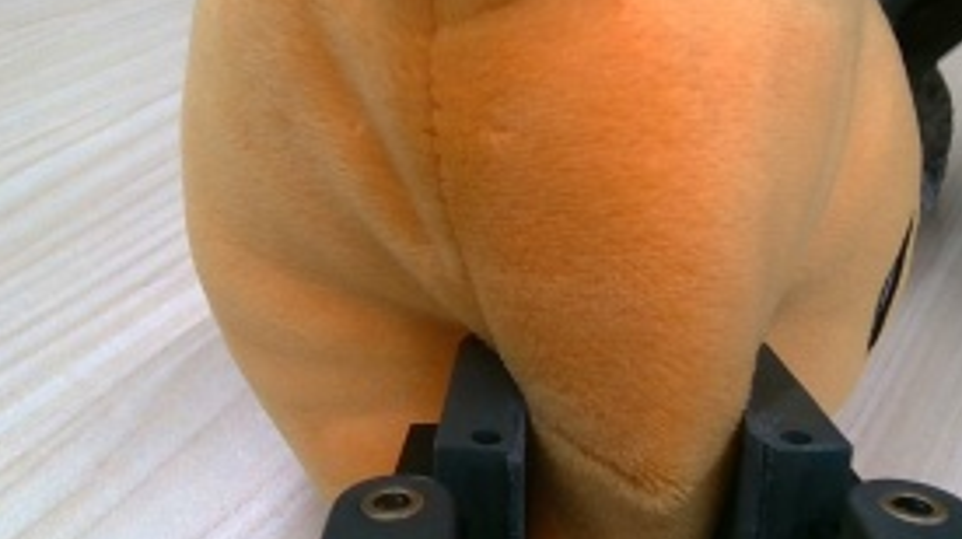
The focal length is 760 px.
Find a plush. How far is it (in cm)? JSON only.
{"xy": [550, 138], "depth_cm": 6.7}
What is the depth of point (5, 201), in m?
0.21
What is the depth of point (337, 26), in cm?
7.0
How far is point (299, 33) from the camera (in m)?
0.07
